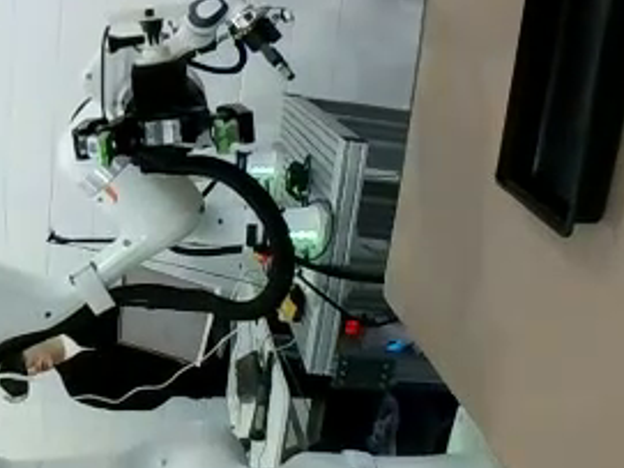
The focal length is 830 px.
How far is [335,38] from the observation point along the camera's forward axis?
354.6 cm

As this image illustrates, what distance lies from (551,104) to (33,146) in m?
3.115

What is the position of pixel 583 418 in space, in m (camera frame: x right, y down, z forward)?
(0.189, 0.119, 0.535)

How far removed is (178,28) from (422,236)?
0.351 m

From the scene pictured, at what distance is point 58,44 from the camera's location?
3.319 m

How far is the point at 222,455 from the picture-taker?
883 mm

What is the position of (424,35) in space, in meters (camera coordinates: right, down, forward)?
(0.135, -0.233, 0.945)

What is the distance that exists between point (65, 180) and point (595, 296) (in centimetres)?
319.6

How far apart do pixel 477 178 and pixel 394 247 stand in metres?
0.246

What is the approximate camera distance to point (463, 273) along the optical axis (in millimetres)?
779

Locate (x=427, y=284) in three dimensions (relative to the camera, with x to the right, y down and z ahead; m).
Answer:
(0.124, 0.052, 0.880)

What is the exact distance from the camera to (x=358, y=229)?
2.010 m

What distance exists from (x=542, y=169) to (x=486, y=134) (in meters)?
0.128

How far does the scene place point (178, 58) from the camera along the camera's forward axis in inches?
29.16

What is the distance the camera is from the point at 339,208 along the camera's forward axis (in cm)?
196.0

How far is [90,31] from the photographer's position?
3335 millimetres

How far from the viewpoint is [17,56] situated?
3292mm
